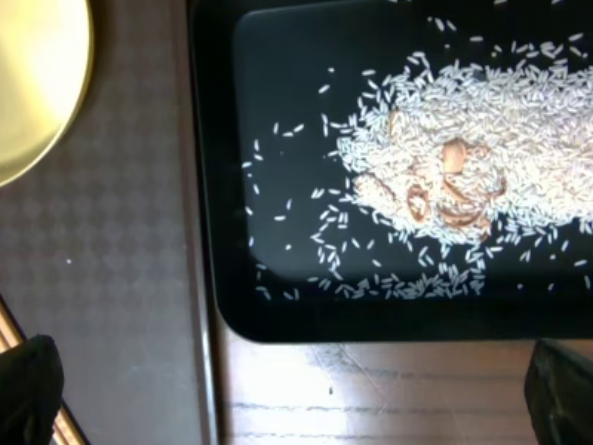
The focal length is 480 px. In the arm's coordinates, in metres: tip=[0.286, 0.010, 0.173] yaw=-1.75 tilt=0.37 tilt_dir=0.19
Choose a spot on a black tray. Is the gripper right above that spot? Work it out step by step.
Black tray: at (294, 20)
Going straight down, the gripper lands at: (333, 238)
Offset right in the picture ≈ -0.022 m
Offset up in the picture ≈ 0.122 m
Picture right, in the arm's axes = (cos(yaw), sin(yaw)) = (cos(-1.75), sin(-1.75)) = (-0.178, -0.984)
Picture up, in the arm's axes = (-sin(yaw), cos(yaw)) = (0.984, -0.178)
Move = offset right × picture right + offset up × picture up = -0.022 × (-0.178, -0.984) + 0.122 × (0.984, -0.178) = (0.124, 0.000) m
Target = tip + move = (0.286, 0.010) + (0.124, 0.000) = (0.410, 0.010) m
Length of the move = √(0.124² + 0.000²) = 0.124 m
Lined up (within 0.02 m)? 0.124 ≥ 0.02, so no
